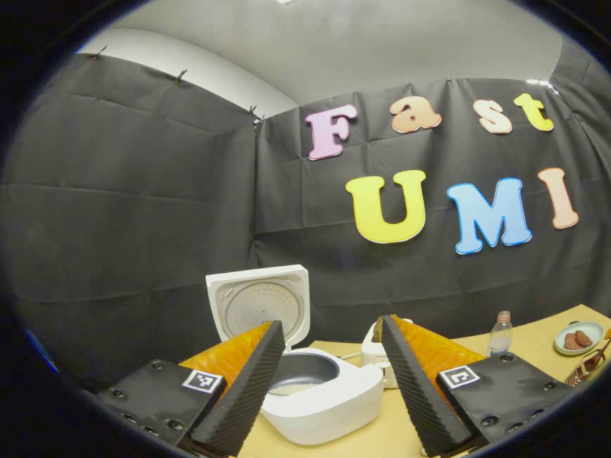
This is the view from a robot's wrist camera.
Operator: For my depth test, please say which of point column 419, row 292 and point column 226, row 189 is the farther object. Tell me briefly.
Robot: I think point column 226, row 189.
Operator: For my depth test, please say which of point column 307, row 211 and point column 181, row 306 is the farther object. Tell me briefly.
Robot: I think point column 307, row 211.
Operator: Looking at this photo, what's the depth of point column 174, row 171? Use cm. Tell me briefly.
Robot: Somewhere near 86.8 centimetres.
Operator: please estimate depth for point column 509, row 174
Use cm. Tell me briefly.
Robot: I'd say 66.2 centimetres.
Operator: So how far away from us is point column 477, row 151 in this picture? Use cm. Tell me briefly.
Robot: I'd estimate 75.1 centimetres.
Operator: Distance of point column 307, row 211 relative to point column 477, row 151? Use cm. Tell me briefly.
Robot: About 90.0 centimetres.
